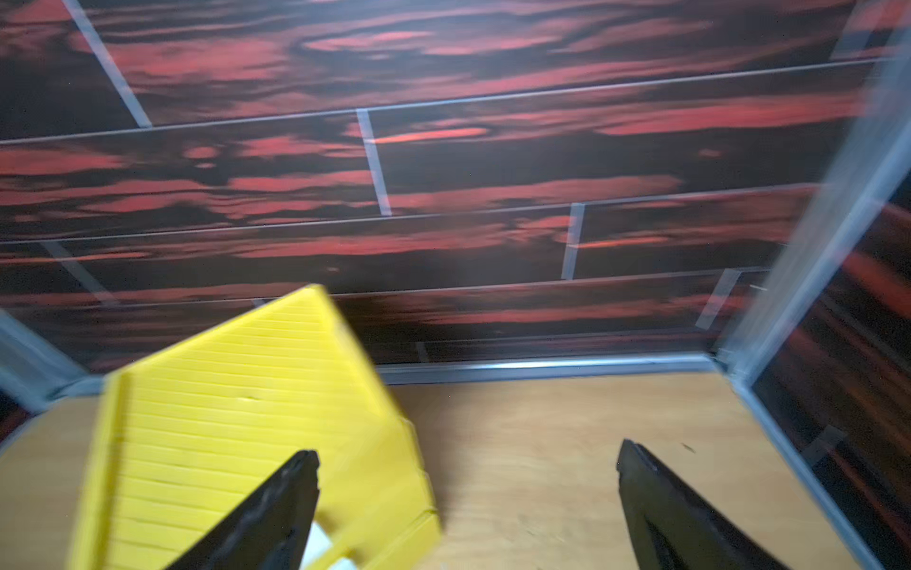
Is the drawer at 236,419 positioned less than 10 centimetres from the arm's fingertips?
no

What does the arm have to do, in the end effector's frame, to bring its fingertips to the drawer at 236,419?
left by 17.0 centimetres, down by 10.4 centimetres, forward by 10.7 centimetres

